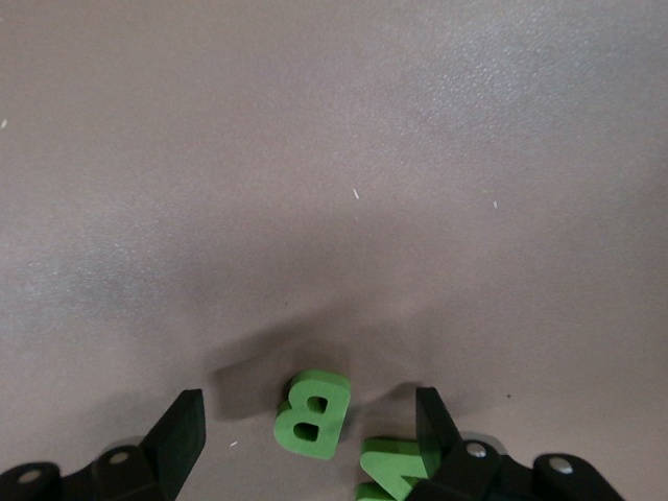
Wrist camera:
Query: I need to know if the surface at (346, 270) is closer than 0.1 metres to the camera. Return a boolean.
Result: false
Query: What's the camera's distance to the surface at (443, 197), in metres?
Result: approximately 0.144 metres
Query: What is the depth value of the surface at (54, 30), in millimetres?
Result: approximately 139 millimetres
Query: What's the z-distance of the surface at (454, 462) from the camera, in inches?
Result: approximately 4.0 inches
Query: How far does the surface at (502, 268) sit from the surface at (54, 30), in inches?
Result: approximately 7.1 inches
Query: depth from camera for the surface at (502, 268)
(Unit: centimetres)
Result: approximately 14.8 centimetres
